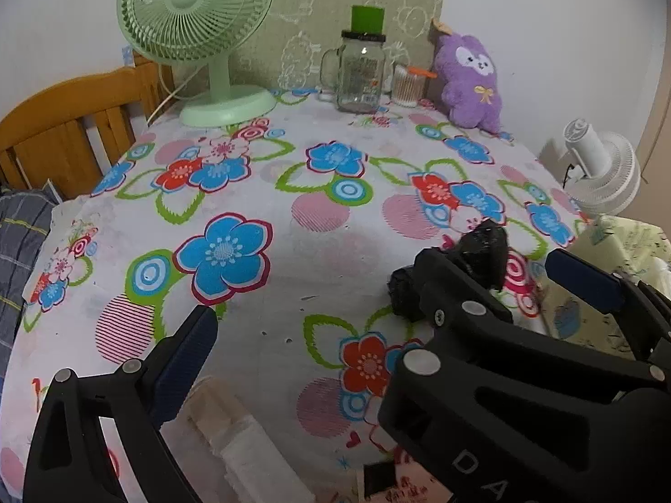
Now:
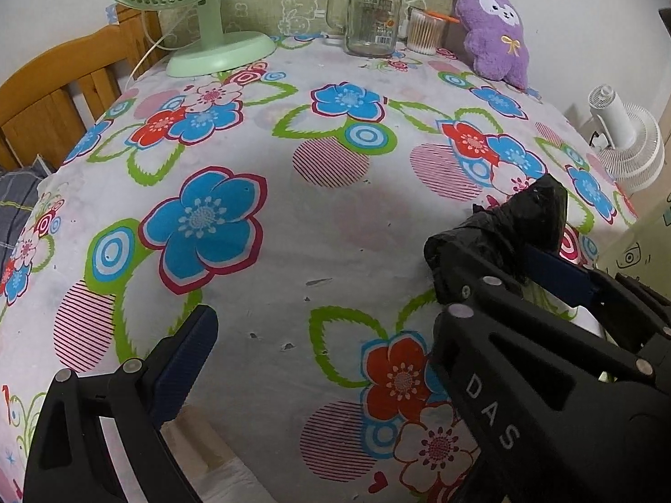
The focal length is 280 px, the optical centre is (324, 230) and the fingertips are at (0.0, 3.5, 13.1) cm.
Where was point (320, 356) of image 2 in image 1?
[310, 347]
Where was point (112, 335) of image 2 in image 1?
[152, 335]
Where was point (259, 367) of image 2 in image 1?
[267, 355]
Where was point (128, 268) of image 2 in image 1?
[165, 286]
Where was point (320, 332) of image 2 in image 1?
[310, 332]
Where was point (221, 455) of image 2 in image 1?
[239, 412]
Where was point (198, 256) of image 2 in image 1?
[222, 279]
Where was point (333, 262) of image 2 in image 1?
[321, 284]
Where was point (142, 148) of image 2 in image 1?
[167, 192]
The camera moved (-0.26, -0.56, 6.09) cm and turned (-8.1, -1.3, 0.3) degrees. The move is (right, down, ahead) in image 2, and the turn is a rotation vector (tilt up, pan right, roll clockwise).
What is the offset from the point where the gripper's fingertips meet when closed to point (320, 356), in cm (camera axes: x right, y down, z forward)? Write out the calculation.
Match in image 1: (310, 347)
Lens distortion: small
Corrected for the turn = (310, 347) rotated by (8.1, 1.3, -0.3) degrees = (317, 303)
Parallax in y = 303 − 356 = -53 px
Pixels from centre = 303 − 230 = 73 px
Depth = (focal length × move down − pixels from centre × move ahead) / parallax = (280 × (-0.56) − 73 × 6.09) / (-53) = (-156.8 − 444.57) / (-53) = -601.37 / (-53) = 11.3 cm
Right of the camera ≈ -0.2 cm
Down from the camera ≈ 5.5 cm
Offset = (right, down, depth) − fingertips = (-0.2, 5.5, 11.3) − (0.0, 3.5, 13.1) = (-0.2, 2.0, -1.8) cm
Between the fingers? maybe
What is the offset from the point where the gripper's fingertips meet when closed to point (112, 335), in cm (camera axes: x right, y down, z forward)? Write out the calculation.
Match in image 1: (152, 335)
Lens distortion: too large to triangulate
Depth ≈ 11.1 cm
Right of the camera ≈ -11.5 cm
Down from the camera ≈ 5.7 cm
Offset = (right, down, depth) − fingertips = (-11.5, 5.7, 11.1) − (0.0, 3.5, 13.1) = (-11.5, 2.2, -2.0) cm
Between the fingers? no
